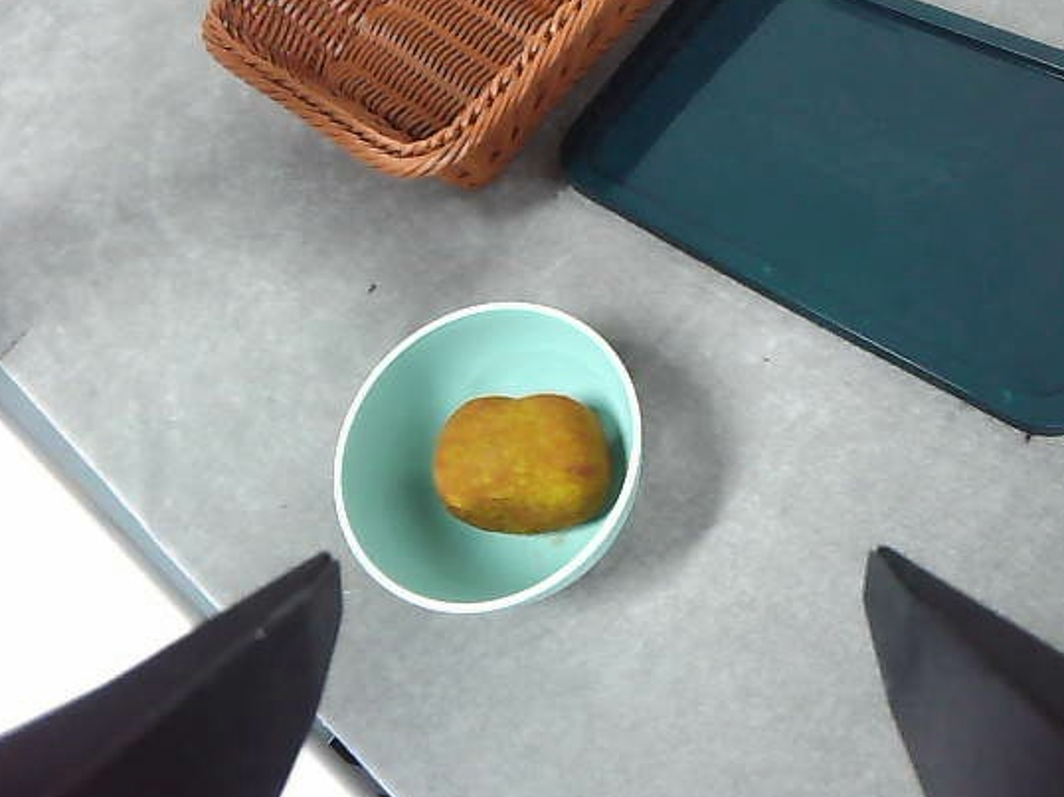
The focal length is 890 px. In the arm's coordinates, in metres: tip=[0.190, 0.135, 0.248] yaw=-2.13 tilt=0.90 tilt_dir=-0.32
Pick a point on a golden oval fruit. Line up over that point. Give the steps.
Golden oval fruit: at (523, 463)
Where the gripper would land: (779, 744)
Gap right in the image ≈ -0.082 m
Gap up in the image ≈ 0.094 m
Image right, in the arm's axes = (cos(yaw), sin(yaw)) = (cos(-2.13), sin(-2.13)) = (-0.531, -0.848)
Image up, in the arm's axes = (-sin(yaw), cos(yaw)) = (0.848, -0.531)
Move = gap right × image right + gap up × image up = -0.082 × (-0.531, -0.848) + 0.094 × (0.848, -0.531) = (0.123, 0.020) m
Target = tip + move = (0.190, 0.135) + (0.123, 0.020) = (0.313, 0.155) m
Distance to move = √(0.123² + 0.020²) = 0.125 m
Lined up already (within 0.02 m)? 0.125 ≥ 0.02, so no
